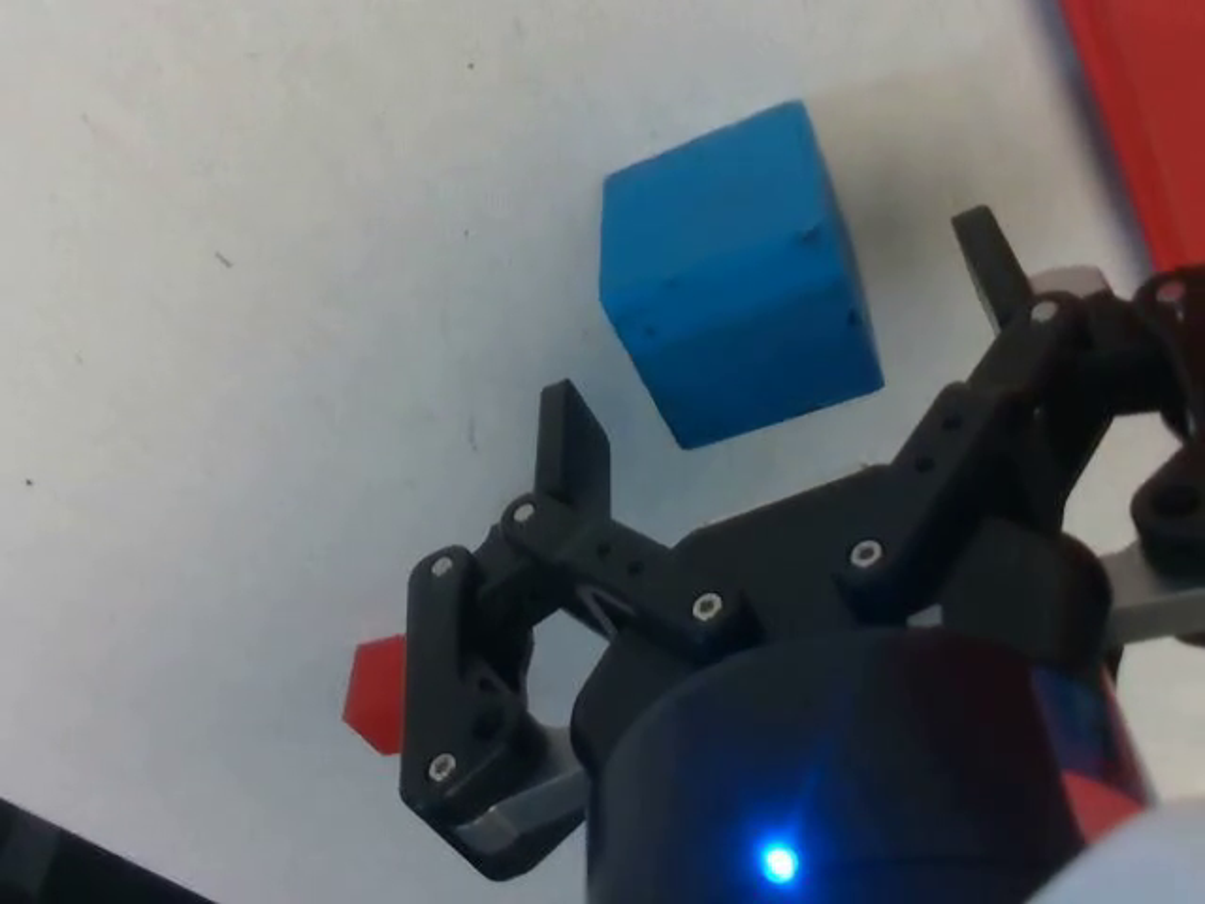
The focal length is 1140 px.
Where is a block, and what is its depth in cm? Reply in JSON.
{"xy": [739, 268], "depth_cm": 23.4}
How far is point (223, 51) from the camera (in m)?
0.26
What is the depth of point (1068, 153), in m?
0.27
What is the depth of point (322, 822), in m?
0.51
